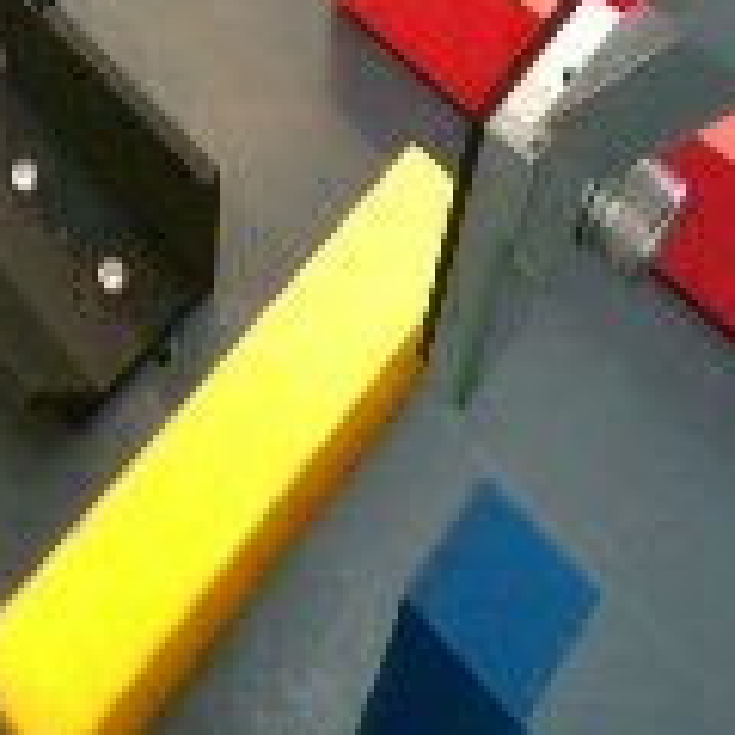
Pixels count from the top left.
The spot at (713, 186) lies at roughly 0.350 metres from the camera.
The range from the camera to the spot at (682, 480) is 0.351 metres.
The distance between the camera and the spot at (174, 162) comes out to 0.318 metres.
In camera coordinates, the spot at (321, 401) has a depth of 0.298 metres.
